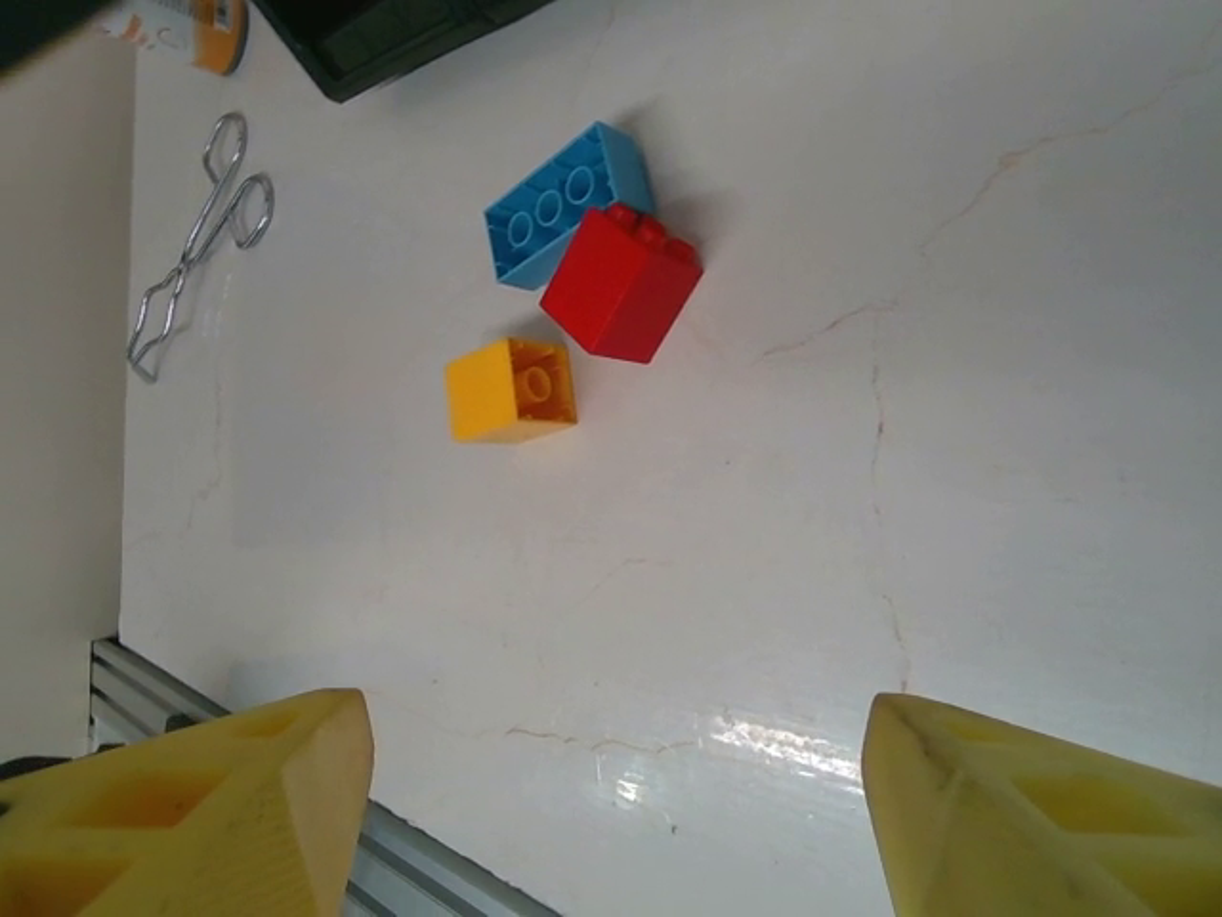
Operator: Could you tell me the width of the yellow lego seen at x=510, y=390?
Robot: 0.047 m
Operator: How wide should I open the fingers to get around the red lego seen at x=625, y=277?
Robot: 0.043 m
